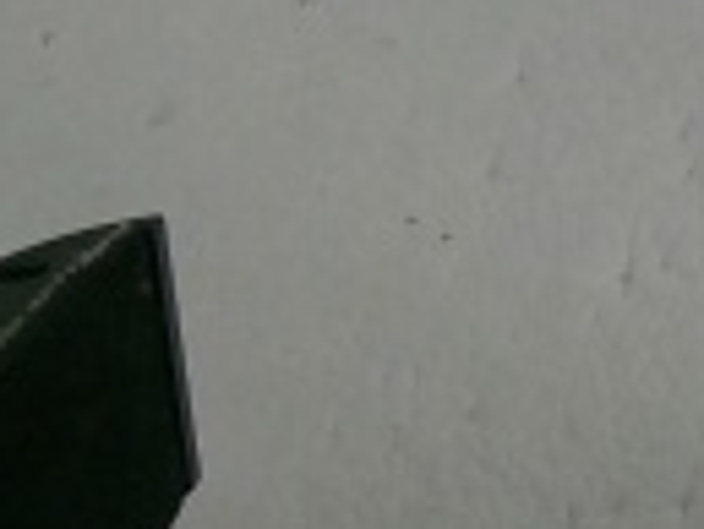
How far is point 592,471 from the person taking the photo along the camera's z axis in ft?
0.463

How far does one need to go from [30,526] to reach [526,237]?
0.095 m

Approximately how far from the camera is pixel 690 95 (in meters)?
0.172

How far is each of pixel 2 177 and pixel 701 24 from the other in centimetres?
11.0

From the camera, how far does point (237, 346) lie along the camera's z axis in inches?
6.52

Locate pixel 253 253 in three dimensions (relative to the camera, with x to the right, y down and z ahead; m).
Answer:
(-0.013, -0.002, 0.174)

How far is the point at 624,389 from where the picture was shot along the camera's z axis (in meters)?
0.146

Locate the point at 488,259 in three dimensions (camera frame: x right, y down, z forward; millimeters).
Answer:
(19, -1, 164)

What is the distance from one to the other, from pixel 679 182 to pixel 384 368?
0.049m

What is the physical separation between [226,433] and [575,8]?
87 mm

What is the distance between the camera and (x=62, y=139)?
19.8 cm

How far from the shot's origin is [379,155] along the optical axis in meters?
0.180

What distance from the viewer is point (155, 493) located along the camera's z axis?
0.323ft

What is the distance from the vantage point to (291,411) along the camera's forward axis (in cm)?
15.7

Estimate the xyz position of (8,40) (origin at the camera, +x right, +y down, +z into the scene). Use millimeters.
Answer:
(-56, -38, 216)

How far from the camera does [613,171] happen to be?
0.549 feet
